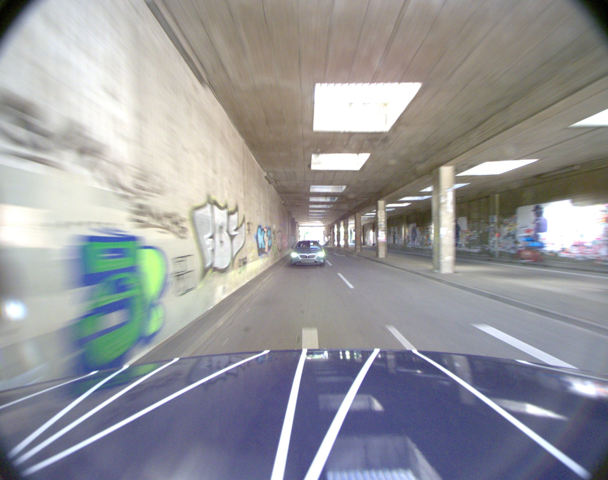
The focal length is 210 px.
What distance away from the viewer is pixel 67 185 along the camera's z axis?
1.90 m

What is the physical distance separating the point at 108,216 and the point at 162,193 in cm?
98

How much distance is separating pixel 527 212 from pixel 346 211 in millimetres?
14719

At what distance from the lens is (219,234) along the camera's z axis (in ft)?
17.1

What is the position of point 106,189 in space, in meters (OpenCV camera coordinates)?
(-2.11, -0.56, 2.27)

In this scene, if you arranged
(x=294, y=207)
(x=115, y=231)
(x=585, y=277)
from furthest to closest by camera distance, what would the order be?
(x=294, y=207), (x=585, y=277), (x=115, y=231)

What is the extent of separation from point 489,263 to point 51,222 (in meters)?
18.8

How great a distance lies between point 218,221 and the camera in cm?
515

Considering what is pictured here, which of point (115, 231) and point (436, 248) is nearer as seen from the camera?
point (115, 231)

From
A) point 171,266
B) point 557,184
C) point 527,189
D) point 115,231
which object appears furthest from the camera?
point 527,189

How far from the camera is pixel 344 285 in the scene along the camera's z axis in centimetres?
769

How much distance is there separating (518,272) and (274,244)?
1245 centimetres

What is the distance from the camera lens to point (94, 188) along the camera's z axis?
214 centimetres

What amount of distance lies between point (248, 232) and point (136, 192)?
5.04m

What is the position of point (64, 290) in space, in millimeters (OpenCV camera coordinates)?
(-2120, 419, 1882)

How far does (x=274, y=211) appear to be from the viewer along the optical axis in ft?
44.9

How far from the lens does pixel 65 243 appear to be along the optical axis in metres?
1.89

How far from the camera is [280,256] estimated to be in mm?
16586

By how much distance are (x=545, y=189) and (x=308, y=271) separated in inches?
555

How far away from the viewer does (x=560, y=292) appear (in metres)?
6.18

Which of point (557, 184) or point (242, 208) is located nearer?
point (242, 208)

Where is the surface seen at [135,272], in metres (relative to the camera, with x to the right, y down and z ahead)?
(-2.10, 0.38, 2.66)
